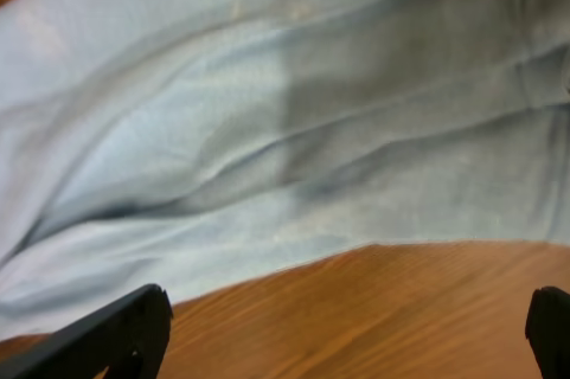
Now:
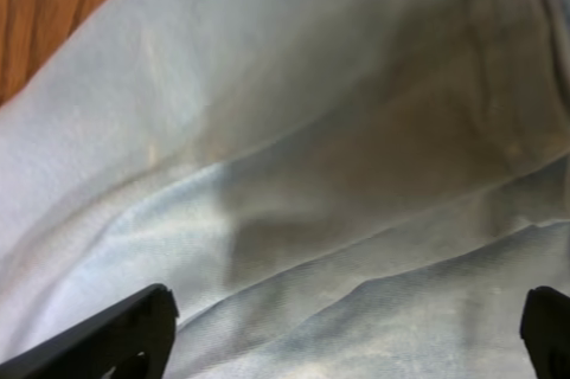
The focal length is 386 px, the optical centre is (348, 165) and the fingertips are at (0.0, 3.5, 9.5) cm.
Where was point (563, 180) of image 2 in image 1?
[561, 64]
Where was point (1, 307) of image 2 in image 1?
[62, 137]
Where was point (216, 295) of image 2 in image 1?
[270, 137]
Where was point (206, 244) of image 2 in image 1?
[265, 96]
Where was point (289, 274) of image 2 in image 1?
[335, 125]
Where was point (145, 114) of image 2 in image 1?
out of view
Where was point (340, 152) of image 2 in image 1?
[396, 27]
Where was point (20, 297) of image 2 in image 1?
[81, 130]
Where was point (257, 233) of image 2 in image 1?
[311, 89]
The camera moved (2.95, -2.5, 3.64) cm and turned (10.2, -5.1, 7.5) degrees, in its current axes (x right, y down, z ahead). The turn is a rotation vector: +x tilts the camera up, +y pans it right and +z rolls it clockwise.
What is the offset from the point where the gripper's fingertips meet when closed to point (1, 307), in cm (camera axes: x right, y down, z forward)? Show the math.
Match in image 1: (62, 137)
Lens distortion: small
With the camera's turn undone = (62, 137) rotated by (-10.2, 5.1, -7.5) degrees = (112, 239)
Disparity in x = 112 - 1 = 111 px
Pixels from centre = 112 - 348 = -236 px
Depth = (focal length * move right - pixels from centre * move ahead) / disparity = (386 * 2.95 - (-236) * 3.64) / 111 = (1138.7 - (-859.04)) / 111 = 1997.74 / 111 = 18.0 cm
Right of the camera: about -16.4 cm
Down from the camera: about 6.7 cm
Offset = (right, down, depth) - fingertips = (-16.4, 6.7, 18.0) - (0.0, 3.5, 9.5) = (-16.4, 3.2, 8.5) cm
Between the fingers? no
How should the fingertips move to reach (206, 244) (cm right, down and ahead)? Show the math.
Match in image 1: (265, 96)
Lens distortion: small
With the camera's turn undone = (265, 96) rotated by (-10.2, 5.1, -7.5) degrees = (298, 175)
Disparity in x = 298 - 206 = 92 px
Pixels from centre = 298 - 348 = -50 px
Depth = (focal length * move right - pixels from centre * move ahead) / disparity = (386 * 2.95 - (-50) * 3.64) / 92 = (1138.7 - (-182)) / 92 = 1320.7 / 92 = 14.4 cm
Right of the camera = (x - centre x) * depth / focal length = (206 - 348) * 14.4 / 386 = -5.3 cm
Down from the camera = (y - centre y) * depth / focal length = (244 - 165) * 14.4 / 386 = 2.9 cm
Offset = (right, down, depth) - fingertips = (-5.3, 2.9, 14.4) - (0.0, 3.5, 9.5) = (-5.3, -0.6, 4.9) cm
Between the fingers? no
